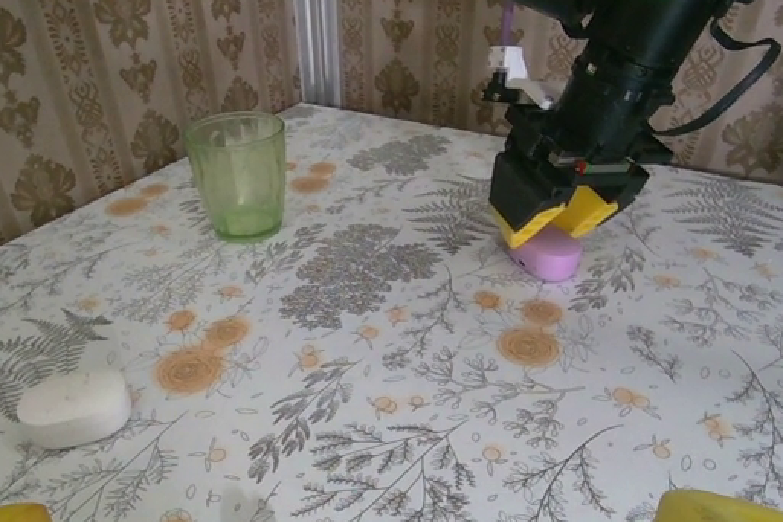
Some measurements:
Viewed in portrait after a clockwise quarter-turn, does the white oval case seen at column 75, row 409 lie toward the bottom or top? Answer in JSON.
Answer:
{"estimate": "top"}
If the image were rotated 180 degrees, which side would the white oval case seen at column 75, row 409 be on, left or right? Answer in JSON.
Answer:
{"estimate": "right"}
